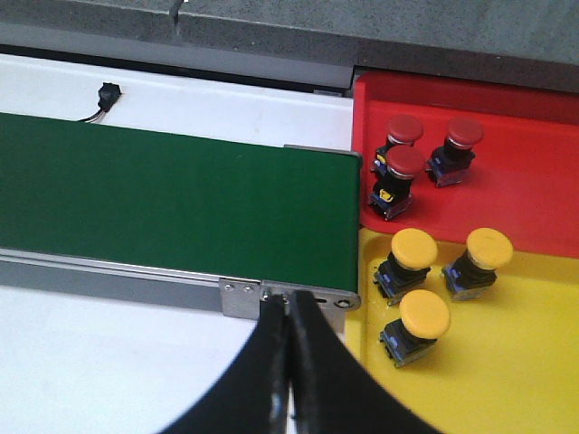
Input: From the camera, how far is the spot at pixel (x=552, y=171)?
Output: The spot at pixel (x=552, y=171) sits about 21.0 inches away.
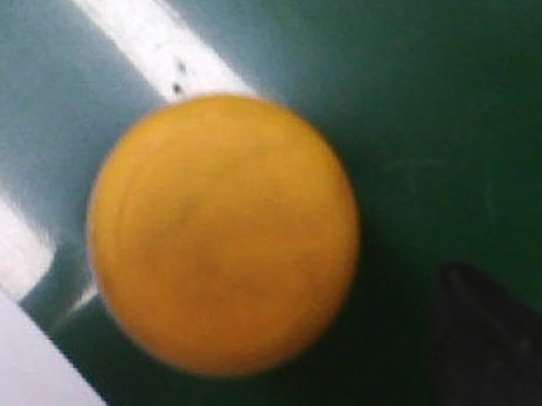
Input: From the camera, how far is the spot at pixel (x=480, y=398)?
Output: The spot at pixel (x=480, y=398) sits about 4.2 inches away.
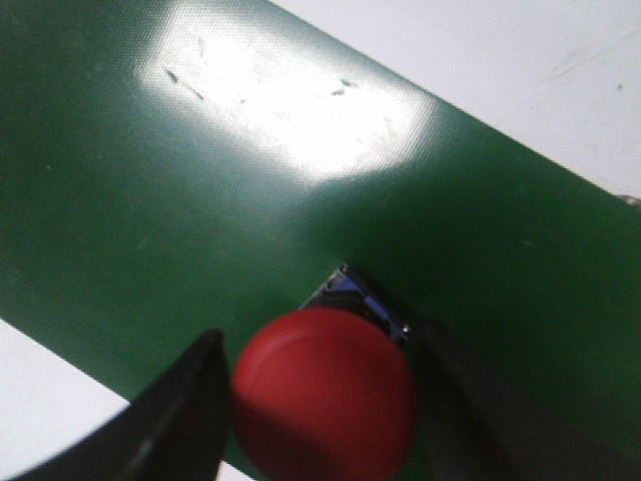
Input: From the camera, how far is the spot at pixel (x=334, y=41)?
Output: The spot at pixel (x=334, y=41) sits about 6.4 inches away.
